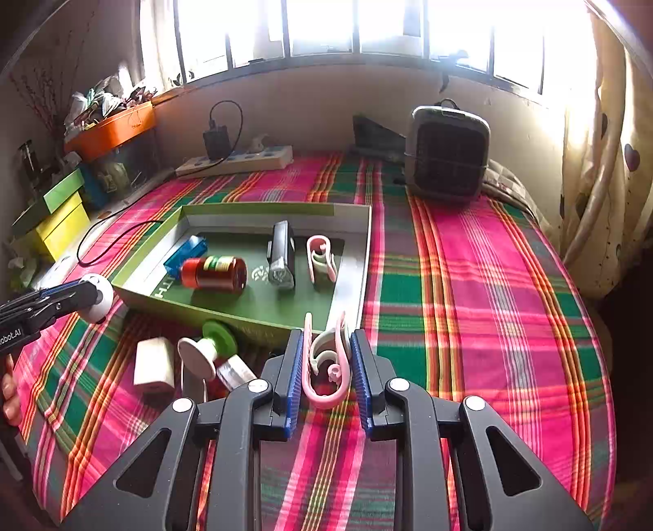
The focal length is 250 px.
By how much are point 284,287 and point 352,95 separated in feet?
1.378

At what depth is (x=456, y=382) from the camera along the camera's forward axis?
0.150 metres

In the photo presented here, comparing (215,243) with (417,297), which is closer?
(417,297)

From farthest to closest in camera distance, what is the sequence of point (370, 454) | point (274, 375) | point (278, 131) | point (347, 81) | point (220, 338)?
1. point (278, 131)
2. point (347, 81)
3. point (220, 338)
4. point (370, 454)
5. point (274, 375)

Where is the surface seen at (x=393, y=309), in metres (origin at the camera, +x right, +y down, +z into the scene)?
(0.057, 0.029, 0.201)

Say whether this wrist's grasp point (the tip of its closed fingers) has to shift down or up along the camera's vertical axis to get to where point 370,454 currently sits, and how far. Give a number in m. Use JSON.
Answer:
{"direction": "down", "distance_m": 0.073}

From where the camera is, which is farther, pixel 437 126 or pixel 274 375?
pixel 437 126

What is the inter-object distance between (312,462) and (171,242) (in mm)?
287

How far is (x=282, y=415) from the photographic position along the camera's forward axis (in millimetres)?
69

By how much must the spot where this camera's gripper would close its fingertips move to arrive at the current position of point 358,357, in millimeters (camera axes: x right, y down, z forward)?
(12, -4, -35)

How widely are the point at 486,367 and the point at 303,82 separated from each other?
54.8 centimetres

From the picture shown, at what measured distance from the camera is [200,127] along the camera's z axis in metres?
0.487

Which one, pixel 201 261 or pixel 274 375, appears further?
pixel 201 261

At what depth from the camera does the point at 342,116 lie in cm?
43.8

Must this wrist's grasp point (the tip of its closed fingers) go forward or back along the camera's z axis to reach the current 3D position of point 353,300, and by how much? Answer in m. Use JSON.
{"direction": "forward", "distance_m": 0.078}

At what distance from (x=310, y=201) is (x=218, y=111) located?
1.264 ft

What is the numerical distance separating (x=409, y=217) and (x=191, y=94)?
0.579 m

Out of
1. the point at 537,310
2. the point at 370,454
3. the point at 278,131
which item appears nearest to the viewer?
the point at 370,454

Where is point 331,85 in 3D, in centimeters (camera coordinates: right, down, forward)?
(1.4, -37.6, 39.7)

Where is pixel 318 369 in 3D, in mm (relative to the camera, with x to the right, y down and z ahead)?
(-3, 44, 110)

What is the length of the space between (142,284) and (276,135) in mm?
420

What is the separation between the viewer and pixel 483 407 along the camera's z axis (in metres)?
0.059

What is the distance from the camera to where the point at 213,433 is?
6.2cm

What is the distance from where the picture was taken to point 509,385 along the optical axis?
0.454 feet

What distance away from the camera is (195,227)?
30.3 cm

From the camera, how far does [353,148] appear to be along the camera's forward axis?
0.477m

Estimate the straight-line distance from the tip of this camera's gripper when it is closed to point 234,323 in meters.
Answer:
0.071
